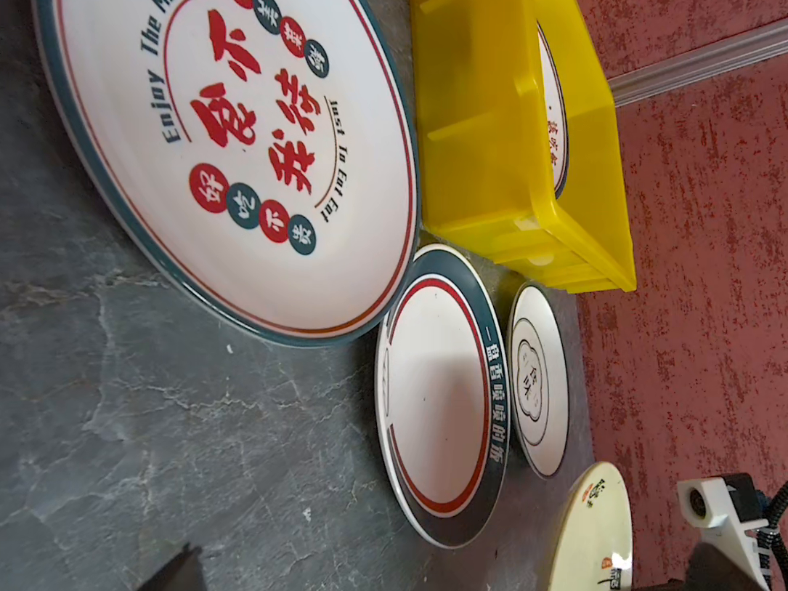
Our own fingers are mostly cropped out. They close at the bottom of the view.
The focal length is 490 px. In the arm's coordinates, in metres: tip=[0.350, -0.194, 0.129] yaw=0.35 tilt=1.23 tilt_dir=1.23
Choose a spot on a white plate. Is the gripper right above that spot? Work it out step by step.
White plate: pixel (444, 378)
Going straight down, the gripper lands at: (94, 548)
Offset right in the picture ≈ 0.205 m
Offset up in the picture ≈ 0.082 m
Picture right, in the arm's axes = (cos(yaw), sin(yaw)) = (cos(0.35), sin(0.35)) = (0.939, 0.343)
Picture up, in the arm's axes = (-sin(yaw), cos(yaw)) = (-0.343, 0.939)
Move = offset right × picture right + offset up × picture up = 0.205 × (0.939, 0.343) + 0.082 × (-0.343, 0.939) = (0.164, 0.147) m
Goal = tip + move = (0.350, -0.194) + (0.164, 0.147) = (0.514, -0.047) m
Distance to move = √(0.164² + 0.147²) = 0.220 m
Lined up (within 0.02 m)? 0.220 ≥ 0.02, so no
